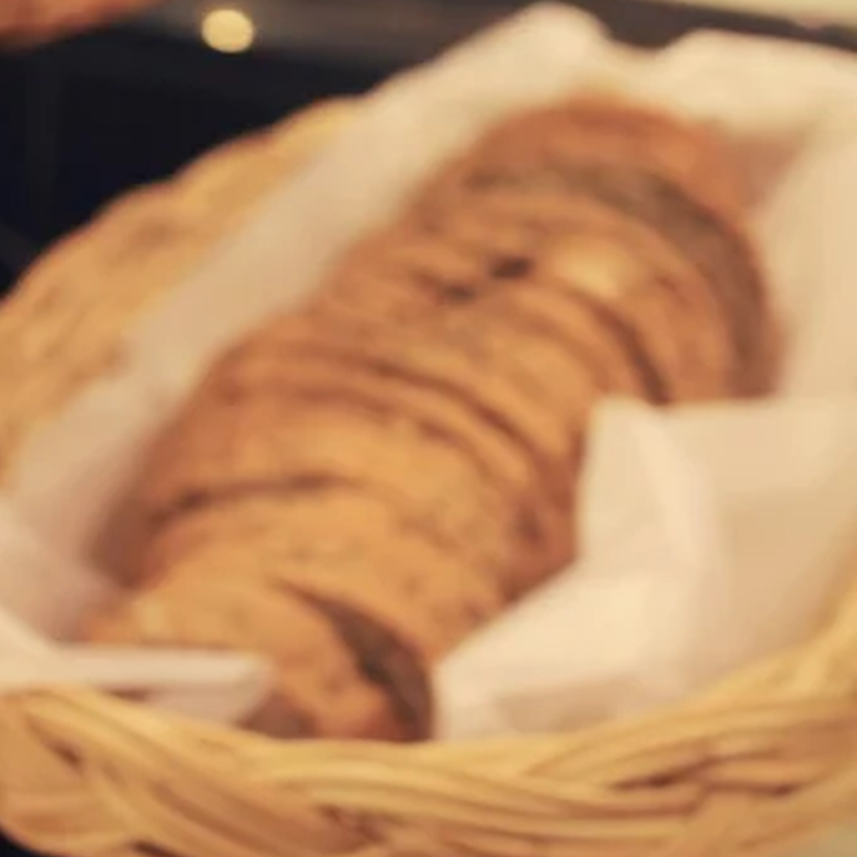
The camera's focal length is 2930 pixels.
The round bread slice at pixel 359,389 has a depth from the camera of 74.7 centimetres.
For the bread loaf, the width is 9.4 centimetres.
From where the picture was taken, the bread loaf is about 73.2 centimetres away.
